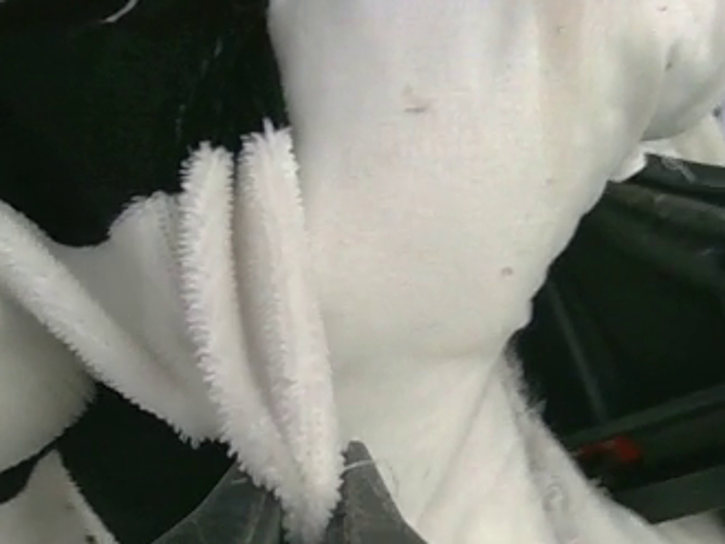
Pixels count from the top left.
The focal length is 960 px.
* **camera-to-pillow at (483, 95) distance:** 0.15 metres
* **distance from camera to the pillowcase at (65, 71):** 0.16 metres
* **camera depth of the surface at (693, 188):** 0.22 metres
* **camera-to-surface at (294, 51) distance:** 0.16 metres
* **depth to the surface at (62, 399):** 0.17 metres
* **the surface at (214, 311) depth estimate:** 0.13 metres
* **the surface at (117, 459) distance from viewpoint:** 0.17 metres
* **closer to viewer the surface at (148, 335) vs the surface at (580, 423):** the surface at (148, 335)
